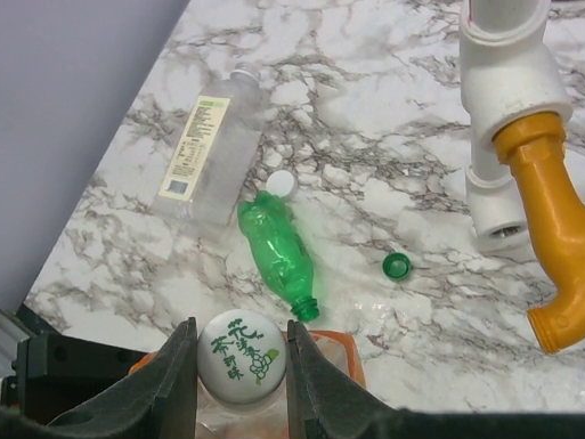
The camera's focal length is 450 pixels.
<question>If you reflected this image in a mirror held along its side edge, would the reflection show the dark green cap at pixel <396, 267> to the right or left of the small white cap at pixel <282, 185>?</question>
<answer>Left.</answer>
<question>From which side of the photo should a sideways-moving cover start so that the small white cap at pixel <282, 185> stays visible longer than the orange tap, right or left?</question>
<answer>Right.</answer>
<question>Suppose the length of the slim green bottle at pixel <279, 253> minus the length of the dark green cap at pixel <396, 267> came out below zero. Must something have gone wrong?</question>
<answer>Yes.</answer>
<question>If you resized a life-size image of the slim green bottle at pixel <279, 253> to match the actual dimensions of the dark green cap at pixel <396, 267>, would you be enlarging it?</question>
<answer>No.</answer>
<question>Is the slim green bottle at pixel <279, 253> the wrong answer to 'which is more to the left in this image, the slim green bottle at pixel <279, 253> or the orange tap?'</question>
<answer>No.</answer>
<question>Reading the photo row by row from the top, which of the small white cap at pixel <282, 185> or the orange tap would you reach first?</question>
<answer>The small white cap.</answer>
